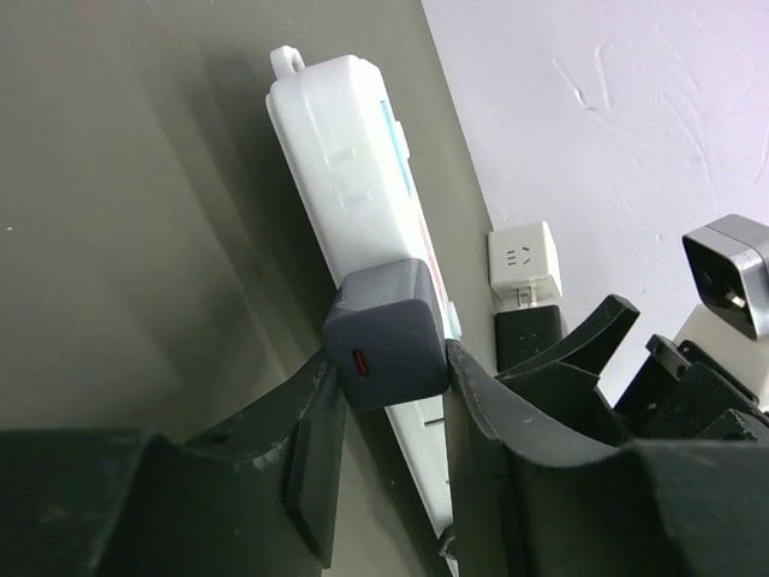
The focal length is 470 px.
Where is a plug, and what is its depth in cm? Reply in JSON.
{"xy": [524, 271], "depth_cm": 43.3}
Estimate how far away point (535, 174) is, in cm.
51.8
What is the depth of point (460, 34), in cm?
45.4
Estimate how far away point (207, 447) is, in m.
0.070
